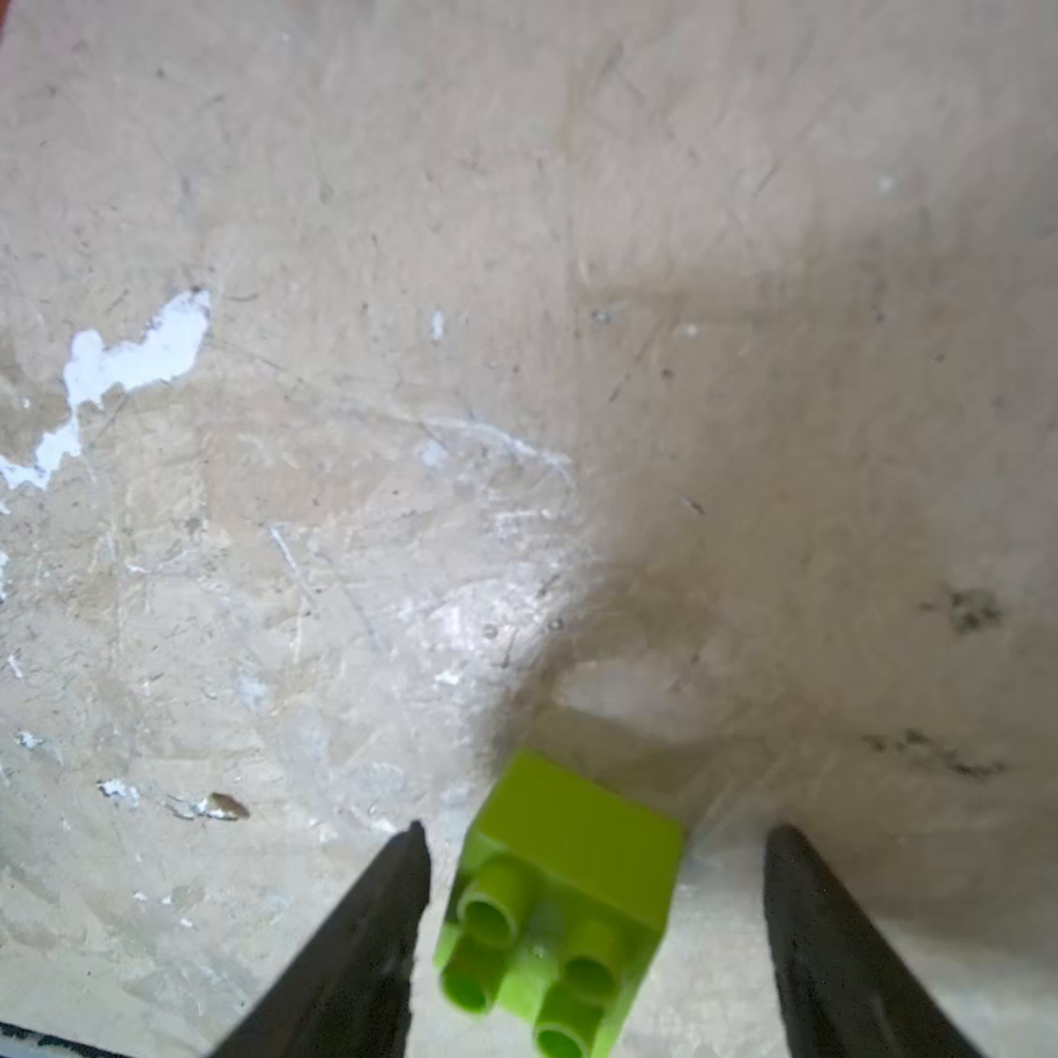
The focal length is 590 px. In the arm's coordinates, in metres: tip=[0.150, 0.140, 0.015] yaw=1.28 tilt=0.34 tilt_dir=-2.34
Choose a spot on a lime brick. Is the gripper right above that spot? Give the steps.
Lime brick: at (560, 906)
Going straight down, the gripper lands at: (592, 865)
Offset right in the picture ≈ -0.002 m
Offset up in the picture ≈ 0.000 m
Picture right, in the arm's axes = (cos(yaw), sin(yaw)) = (cos(1.28), sin(1.28)) = (0.287, 0.958)
Picture up, in the arm's axes = (-sin(yaw), cos(yaw)) = (-0.958, 0.287)
Move = offset right · picture right + offset up · picture up = -0.002 · (0.287, 0.958) + 0.000 · (-0.958, 0.287) = (-0.001, -0.002) m
Goal = tip + move = (0.150, 0.140) + (-0.001, -0.002) = (0.149, 0.138) m
Length of the move = √((-0.001)² + (-0.002)²) = 0.002 m
Lined up (within 0.02 m)? 0.002 < 0.02, so yes
